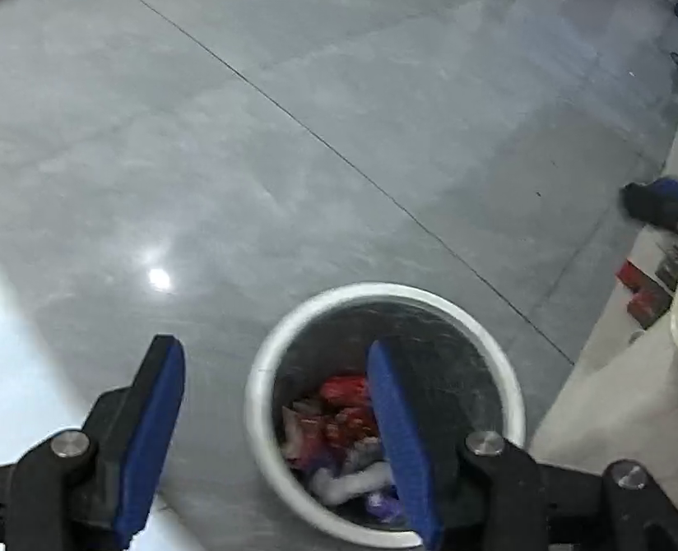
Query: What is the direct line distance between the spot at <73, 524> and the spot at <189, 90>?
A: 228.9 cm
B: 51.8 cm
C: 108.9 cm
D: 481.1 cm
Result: C
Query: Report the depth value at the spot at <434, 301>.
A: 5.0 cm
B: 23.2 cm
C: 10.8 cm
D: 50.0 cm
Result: D
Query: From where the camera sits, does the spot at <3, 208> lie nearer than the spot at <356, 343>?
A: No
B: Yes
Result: A
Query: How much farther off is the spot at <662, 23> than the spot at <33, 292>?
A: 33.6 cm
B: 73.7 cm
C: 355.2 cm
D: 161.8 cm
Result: D
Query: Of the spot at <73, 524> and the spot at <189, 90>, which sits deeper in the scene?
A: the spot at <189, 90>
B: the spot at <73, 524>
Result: A
